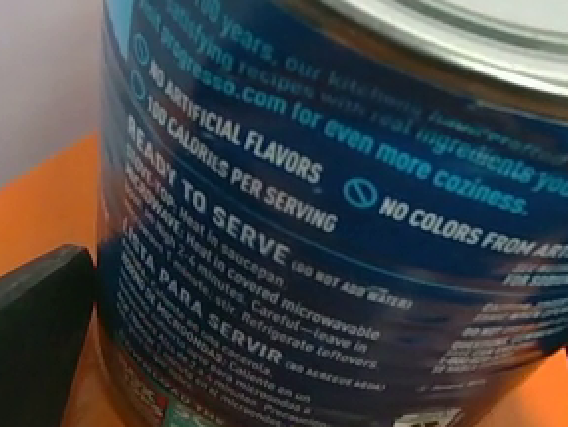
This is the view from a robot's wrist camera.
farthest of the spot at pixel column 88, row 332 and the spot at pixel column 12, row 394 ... the spot at pixel column 88, row 332
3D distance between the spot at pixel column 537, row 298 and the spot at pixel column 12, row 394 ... 0.079 m
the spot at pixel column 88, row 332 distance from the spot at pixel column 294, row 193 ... 0.095 m
